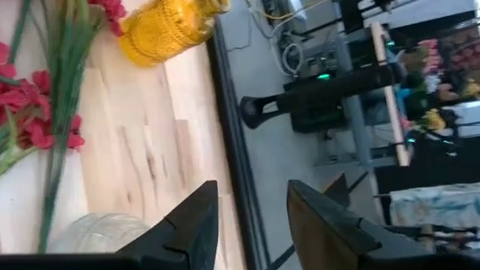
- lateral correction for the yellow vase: left
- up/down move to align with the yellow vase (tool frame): 0.07 m up
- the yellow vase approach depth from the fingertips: 0.22 m
